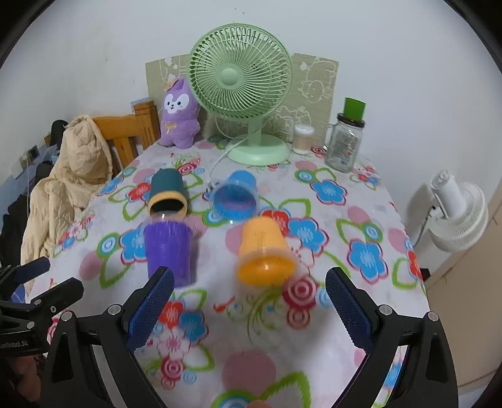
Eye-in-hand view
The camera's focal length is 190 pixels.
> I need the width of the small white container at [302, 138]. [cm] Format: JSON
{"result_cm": 5.3}
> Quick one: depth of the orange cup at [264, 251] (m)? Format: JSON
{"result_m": 0.195}
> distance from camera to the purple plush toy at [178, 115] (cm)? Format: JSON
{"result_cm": 46.6}
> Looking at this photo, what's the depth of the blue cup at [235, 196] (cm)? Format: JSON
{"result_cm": 35.4}
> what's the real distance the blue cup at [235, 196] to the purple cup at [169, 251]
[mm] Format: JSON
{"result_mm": 179}
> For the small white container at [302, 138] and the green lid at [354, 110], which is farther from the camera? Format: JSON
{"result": "small white container"}
